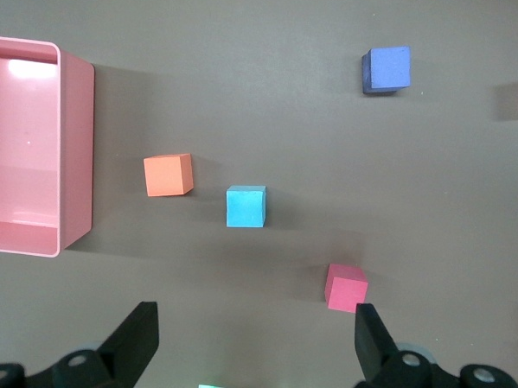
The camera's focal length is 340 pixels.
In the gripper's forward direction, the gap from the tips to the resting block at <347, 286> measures 38 centimeters.
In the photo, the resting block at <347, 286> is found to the right of the gripper.
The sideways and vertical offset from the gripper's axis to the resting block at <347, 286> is 12 centimeters to the right and 14 centimeters down.
